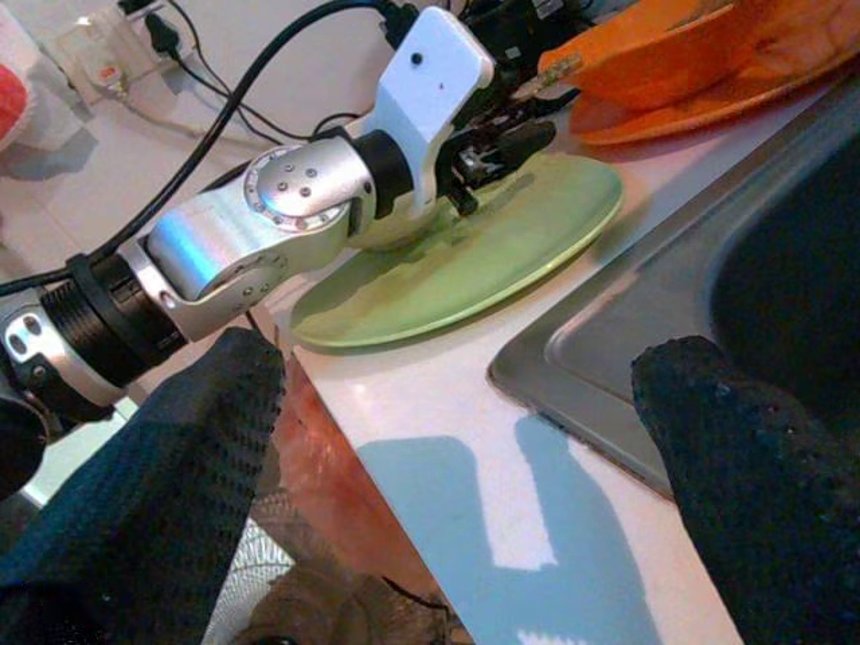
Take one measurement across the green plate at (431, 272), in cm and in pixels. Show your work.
Physical size ≈ 21.2 cm
Opposite edges: (303, 341), (618, 174)
Apparent size = sqrt((618 - 303)^2 + (341 - 174)^2) = 357 px
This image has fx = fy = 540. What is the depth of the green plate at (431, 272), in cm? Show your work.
Depth = focal length * physical size / apparent size = 540 * 21.2 / 357 = 32.1 cm
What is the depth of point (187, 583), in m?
0.07
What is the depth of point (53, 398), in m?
0.23
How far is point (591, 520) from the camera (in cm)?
16.1
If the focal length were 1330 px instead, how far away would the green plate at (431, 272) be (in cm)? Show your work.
Depth = focal length * physical size / apparent size = 1330 * 21.2 / 357 = 79.0 cm
